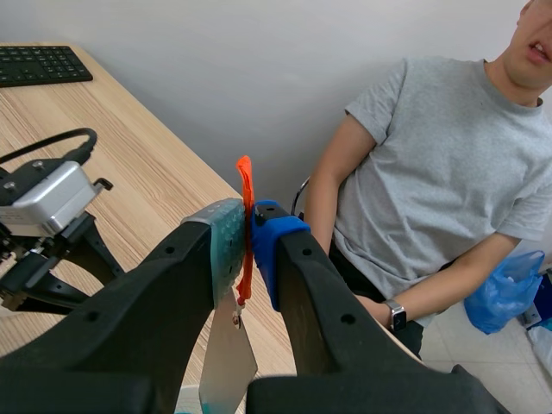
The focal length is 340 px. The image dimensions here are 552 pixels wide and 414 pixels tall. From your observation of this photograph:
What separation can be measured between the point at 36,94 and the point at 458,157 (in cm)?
84.6

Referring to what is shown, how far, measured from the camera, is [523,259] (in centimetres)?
162.3

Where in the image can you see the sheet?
(226, 363)

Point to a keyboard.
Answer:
[39, 65]

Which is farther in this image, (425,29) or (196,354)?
(425,29)

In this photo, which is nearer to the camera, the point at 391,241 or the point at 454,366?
the point at 391,241

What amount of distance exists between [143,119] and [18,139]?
21.7 cm

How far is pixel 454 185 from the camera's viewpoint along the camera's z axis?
729 millimetres

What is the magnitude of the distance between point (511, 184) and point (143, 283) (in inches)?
32.10

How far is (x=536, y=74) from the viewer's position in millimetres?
623

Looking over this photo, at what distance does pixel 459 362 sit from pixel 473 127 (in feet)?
4.18

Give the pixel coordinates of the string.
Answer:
(246,220)

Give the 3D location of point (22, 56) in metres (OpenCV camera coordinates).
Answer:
(-0.512, -0.296, 0.661)

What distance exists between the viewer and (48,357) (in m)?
0.05

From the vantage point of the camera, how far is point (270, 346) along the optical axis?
0.45 metres

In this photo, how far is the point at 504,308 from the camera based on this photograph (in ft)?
5.34

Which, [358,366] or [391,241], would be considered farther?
[391,241]

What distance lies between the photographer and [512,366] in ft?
5.35

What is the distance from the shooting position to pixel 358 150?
2.578 ft

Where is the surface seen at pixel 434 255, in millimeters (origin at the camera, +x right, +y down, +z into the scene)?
(355, 116, 779)
